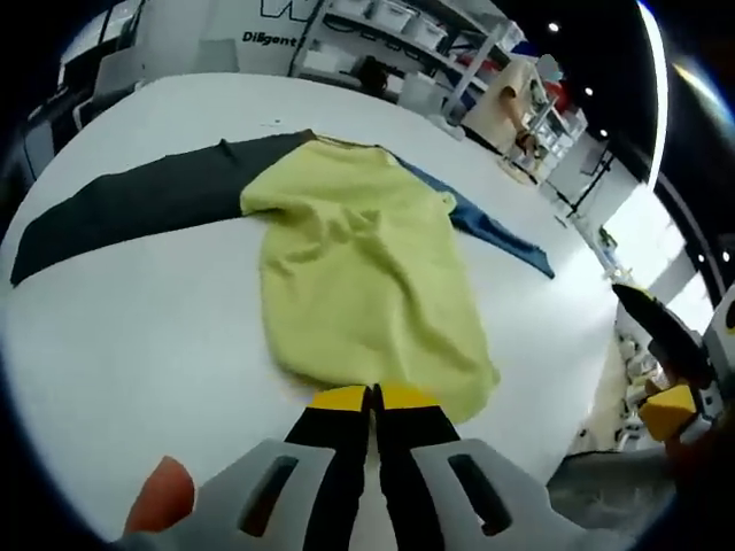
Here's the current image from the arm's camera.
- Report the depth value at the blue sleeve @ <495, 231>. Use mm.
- 364mm
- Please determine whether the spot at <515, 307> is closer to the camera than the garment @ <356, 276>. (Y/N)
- N
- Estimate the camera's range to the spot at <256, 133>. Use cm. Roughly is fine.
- 28cm
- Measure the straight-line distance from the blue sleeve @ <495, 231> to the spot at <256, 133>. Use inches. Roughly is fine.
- 16in
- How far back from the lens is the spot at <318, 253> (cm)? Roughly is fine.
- 19cm
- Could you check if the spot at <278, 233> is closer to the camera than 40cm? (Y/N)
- Y
